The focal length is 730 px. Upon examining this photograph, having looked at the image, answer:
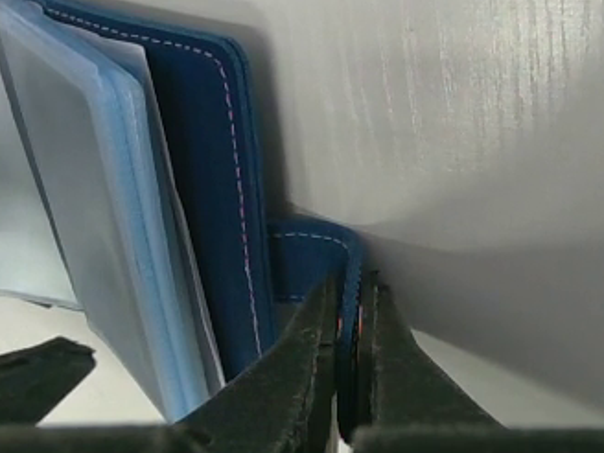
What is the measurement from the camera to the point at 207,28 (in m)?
0.144

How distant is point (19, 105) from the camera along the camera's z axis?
176 millimetres

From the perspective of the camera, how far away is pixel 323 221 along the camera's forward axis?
0.150m

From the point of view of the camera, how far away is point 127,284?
0.512 ft

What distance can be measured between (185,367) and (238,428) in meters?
0.083

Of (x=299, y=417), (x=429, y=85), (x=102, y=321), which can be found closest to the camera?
(x=299, y=417)

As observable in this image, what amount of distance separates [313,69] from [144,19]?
37mm

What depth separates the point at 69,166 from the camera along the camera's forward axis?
6.35 inches

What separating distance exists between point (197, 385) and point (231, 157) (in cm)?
5.6

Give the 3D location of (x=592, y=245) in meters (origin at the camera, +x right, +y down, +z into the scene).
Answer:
(0.047, 0.003, 0.113)

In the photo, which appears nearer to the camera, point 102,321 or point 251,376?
point 251,376

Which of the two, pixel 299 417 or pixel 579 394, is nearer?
pixel 299 417

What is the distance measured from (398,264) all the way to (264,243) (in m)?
0.027

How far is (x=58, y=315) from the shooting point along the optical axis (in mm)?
256

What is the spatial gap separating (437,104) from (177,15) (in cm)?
5.9

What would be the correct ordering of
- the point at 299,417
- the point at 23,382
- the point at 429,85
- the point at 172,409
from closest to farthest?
the point at 299,417
the point at 429,85
the point at 23,382
the point at 172,409

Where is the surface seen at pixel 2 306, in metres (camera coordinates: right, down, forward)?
(-0.111, 0.030, 0.286)

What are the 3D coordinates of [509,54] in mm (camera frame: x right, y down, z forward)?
(31, -26, 106)

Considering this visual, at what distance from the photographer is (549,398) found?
13.6 cm

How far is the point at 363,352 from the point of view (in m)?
0.107

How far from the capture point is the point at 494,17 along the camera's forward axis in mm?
104

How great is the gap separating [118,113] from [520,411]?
9.6cm

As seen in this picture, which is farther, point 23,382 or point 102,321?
point 102,321
